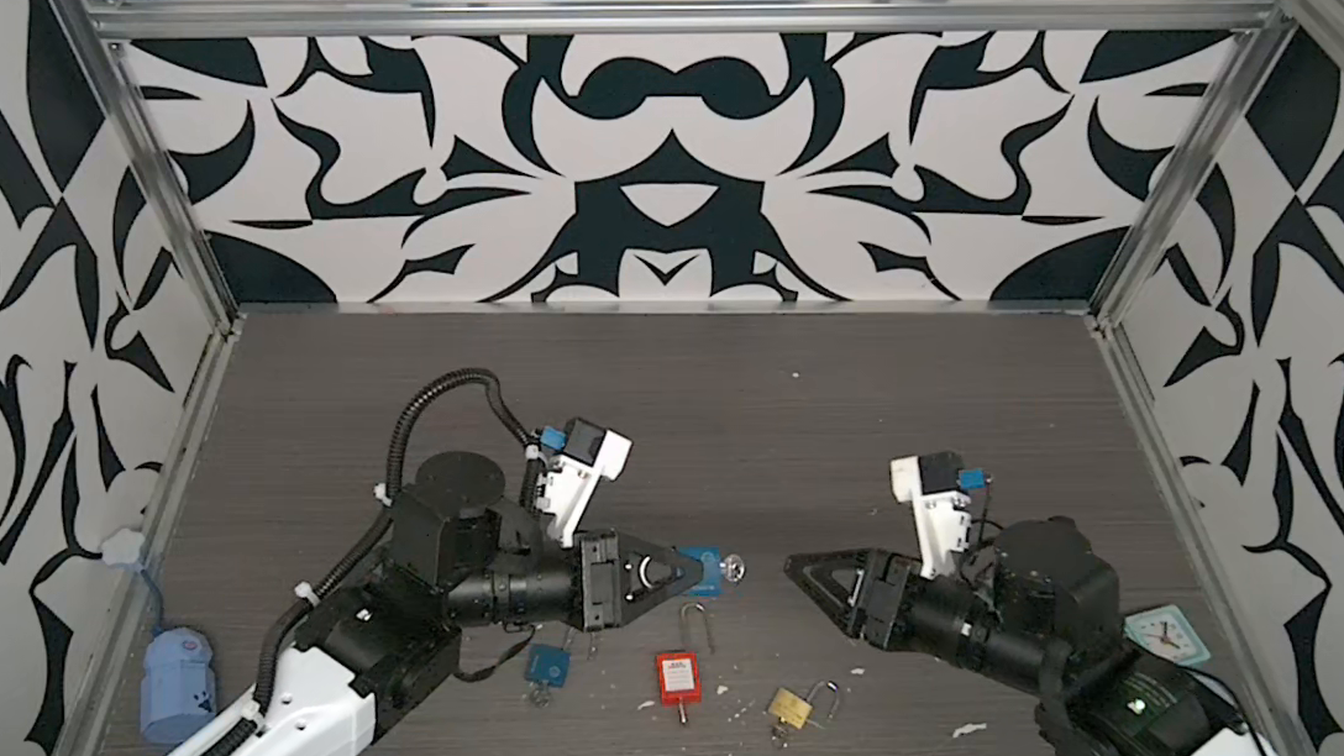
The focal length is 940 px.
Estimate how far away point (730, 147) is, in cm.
110.4
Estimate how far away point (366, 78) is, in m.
1.030
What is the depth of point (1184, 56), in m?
1.027
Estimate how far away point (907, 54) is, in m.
1.017
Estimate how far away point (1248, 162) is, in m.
1.022
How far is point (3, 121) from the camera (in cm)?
85.4
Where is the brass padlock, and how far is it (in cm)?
(794, 709), 89.7 cm
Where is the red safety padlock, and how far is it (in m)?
(678, 676), 0.903 m
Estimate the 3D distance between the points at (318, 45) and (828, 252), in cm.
66.0
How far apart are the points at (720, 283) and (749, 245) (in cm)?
6.9
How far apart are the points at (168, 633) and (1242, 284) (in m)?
1.179
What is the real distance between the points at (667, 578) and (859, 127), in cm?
64.8
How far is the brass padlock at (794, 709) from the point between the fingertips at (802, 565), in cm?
23.0
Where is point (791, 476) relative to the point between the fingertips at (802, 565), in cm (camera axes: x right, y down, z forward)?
-2.0, -7.5, -6.2
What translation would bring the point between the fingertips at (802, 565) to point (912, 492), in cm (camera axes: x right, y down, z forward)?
7.1, -6.2, -5.3
